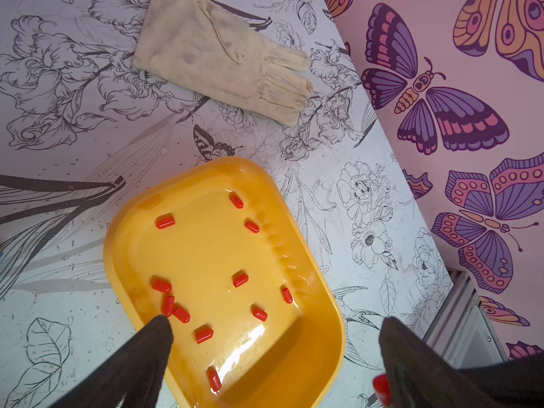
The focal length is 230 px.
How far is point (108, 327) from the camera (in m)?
0.213
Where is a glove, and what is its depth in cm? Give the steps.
Location: (223, 61)
Edge pixels: (144, 22), (313, 91)
Size in pixels = √((313 − 144)² + (91 − 22)²) = 183 px
Real size ≈ 24.8 cm
Depth = focal length × real size / size in pixels = 230 × 24.8 / 183 = 31.2 cm
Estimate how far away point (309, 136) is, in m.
0.379
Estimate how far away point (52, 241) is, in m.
0.206
